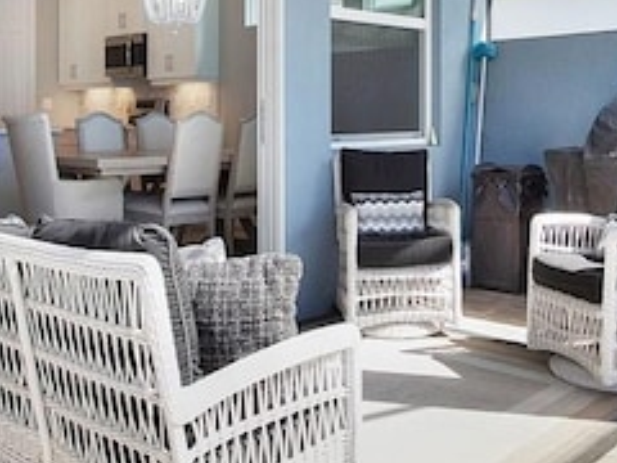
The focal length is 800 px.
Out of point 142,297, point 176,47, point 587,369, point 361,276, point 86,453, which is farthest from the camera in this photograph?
point 176,47

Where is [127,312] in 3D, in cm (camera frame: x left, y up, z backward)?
(35, -15, -162)

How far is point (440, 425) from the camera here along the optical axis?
3063mm

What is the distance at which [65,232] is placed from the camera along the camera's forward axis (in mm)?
1900

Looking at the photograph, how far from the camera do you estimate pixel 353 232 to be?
4.13 meters

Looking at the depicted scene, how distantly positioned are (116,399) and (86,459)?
0.24 metres

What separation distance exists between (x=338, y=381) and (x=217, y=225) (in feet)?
13.8

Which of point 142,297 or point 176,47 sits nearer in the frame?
point 142,297

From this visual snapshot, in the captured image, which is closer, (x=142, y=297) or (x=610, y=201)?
(x=142, y=297)

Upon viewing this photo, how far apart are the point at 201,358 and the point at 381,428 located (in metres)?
1.19

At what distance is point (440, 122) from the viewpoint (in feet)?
17.7

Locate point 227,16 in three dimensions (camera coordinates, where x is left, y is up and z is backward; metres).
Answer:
(0.72, 1.91, -6.90)

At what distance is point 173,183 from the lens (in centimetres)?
501

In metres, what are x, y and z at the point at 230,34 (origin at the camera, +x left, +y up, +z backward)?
(0.69, 1.74, -6.89)

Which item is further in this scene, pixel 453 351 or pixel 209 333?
pixel 453 351

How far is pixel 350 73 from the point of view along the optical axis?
4835 millimetres

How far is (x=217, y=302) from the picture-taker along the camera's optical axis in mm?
2031

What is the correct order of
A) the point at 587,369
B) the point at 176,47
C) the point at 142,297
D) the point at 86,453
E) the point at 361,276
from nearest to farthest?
the point at 142,297, the point at 86,453, the point at 587,369, the point at 361,276, the point at 176,47

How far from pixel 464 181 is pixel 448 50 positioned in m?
0.94

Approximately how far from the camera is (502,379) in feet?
11.7

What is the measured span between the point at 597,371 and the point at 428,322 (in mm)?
1050

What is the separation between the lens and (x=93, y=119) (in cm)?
619

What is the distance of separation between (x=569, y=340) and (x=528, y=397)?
39 cm
